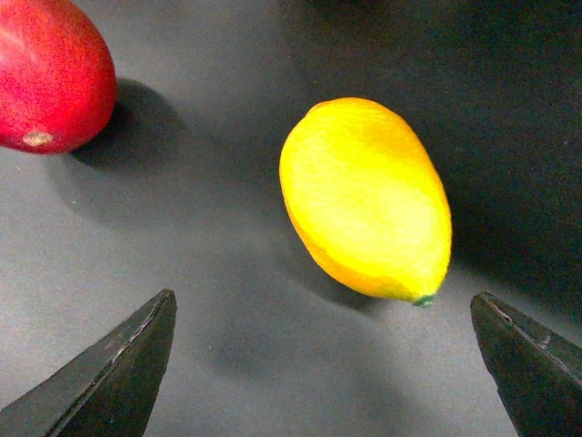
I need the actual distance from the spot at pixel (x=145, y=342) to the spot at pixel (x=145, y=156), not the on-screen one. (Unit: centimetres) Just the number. 13.8
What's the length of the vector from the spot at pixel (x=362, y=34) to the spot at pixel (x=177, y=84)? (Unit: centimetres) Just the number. 11.0
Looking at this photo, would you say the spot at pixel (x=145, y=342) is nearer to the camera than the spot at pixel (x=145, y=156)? yep
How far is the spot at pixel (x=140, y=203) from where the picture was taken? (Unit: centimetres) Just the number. 18.9
